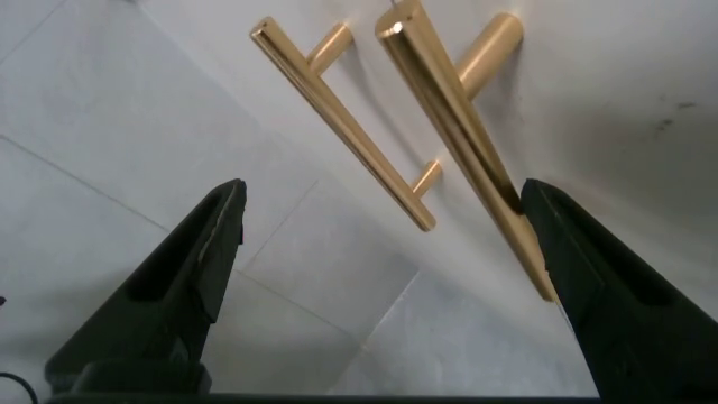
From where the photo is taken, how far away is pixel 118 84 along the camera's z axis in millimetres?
407

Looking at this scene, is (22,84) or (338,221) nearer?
(22,84)

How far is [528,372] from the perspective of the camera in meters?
0.623

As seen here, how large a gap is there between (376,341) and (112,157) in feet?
2.109

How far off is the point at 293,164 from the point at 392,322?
1.528 feet

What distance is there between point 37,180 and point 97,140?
7.8 centimetres

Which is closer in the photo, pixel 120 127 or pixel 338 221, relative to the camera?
pixel 120 127

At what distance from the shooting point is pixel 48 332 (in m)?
0.486

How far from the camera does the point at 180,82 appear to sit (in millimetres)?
435

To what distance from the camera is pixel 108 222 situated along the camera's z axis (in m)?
0.474

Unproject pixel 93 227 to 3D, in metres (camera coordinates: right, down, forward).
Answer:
(-0.340, 0.034, 0.467)

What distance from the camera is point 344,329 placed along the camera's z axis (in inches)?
29.94

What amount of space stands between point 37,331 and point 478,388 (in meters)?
0.706

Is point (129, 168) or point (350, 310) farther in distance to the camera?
point (350, 310)

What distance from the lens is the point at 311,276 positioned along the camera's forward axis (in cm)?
66.9

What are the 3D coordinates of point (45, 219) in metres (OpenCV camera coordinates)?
(-0.378, 0.022, 0.438)

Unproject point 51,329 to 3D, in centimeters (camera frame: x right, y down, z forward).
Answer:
(-41.2, 17.2, 48.6)

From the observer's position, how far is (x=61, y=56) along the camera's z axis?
0.376 m

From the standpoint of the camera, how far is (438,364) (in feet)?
2.402

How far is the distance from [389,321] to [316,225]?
0.349 m

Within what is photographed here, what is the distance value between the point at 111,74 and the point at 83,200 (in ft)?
0.531
